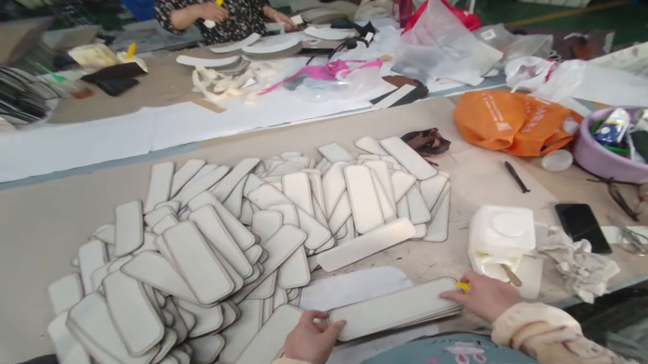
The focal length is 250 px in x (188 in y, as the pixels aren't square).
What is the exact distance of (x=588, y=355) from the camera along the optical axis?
19.4cm

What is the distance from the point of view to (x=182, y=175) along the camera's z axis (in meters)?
0.901

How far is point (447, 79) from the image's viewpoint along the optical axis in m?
0.981

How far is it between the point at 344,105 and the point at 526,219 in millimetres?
805

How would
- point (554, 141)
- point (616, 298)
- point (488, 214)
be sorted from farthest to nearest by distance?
point (616, 298) > point (554, 141) > point (488, 214)

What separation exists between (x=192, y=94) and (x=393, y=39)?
89.0 centimetres

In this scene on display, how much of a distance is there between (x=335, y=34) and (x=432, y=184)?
48.10 inches

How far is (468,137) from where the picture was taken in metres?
0.725

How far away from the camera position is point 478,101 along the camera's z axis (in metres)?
0.726

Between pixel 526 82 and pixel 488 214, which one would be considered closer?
pixel 488 214

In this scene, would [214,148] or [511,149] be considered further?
[214,148]

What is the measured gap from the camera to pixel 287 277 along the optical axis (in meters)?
0.551

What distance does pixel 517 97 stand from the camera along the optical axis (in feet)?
2.367

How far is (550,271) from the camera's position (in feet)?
1.434

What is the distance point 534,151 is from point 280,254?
28.78 inches

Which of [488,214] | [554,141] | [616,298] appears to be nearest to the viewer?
[488,214]

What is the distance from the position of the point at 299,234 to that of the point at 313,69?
2.992 ft

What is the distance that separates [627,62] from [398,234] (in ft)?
4.739

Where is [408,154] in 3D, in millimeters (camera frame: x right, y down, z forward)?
(254, -108, 754)

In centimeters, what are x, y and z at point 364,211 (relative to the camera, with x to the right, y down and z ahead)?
(9.7, 9.3, 59.4)

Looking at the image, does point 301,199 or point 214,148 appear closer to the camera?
point 301,199

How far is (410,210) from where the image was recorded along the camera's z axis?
1.942 feet

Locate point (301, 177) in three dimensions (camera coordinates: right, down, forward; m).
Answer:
(-0.050, -0.010, 0.673)
